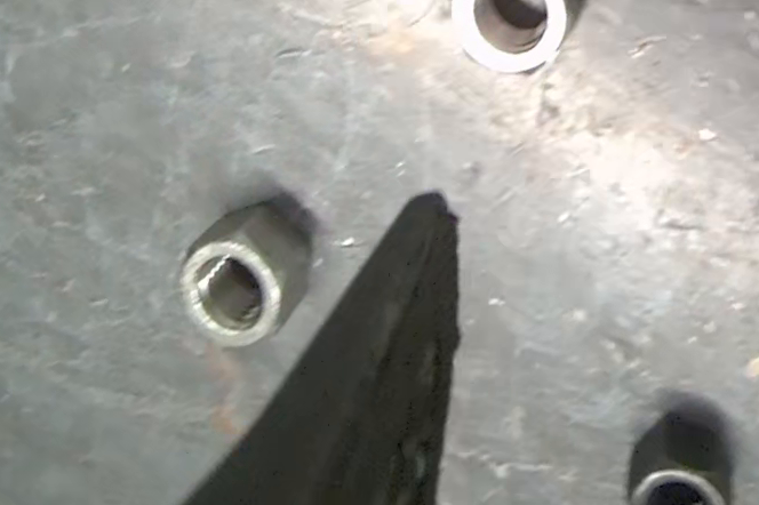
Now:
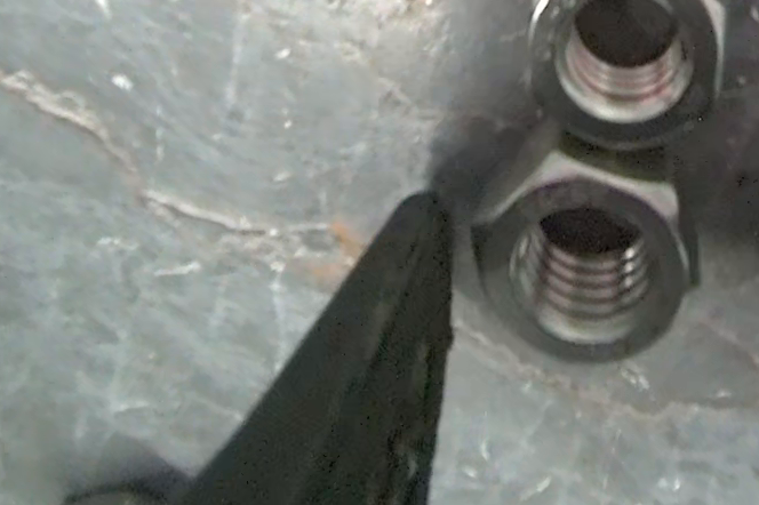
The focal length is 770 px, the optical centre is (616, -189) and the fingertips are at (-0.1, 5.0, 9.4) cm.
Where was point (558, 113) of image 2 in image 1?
out of view
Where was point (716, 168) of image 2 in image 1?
out of view
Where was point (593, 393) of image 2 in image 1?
[529, 127]
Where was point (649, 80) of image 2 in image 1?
out of view
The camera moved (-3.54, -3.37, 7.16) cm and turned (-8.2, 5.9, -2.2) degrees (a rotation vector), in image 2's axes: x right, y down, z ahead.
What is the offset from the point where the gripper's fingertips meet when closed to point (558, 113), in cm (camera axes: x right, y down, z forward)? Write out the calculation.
In image 1: out of view, so can't triangulate
Depth by eye ≈ 8.5 cm
Right of the camera ≈ -0.6 cm
Down from the camera ≈ 3.1 cm
Offset = (right, down, depth) - fingertips = (-0.6, 3.1, 8.5) - (-0.1, 5.0, 9.4) = (-0.5, -1.9, -0.9) cm
Between the fingers? no
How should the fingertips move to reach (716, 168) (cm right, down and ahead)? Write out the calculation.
In image 1: out of view, so can't triangulate
Depth by eye ≈ 9.6 cm
Right of the camera ≈ 1.2 cm
Down from the camera ≈ 4.2 cm
Offset = (right, down, depth) - fingertips = (1.2, 4.2, 9.6) - (-0.1, 5.0, 9.4) = (1.3, -0.8, 0.2) cm
Between the fingers? maybe
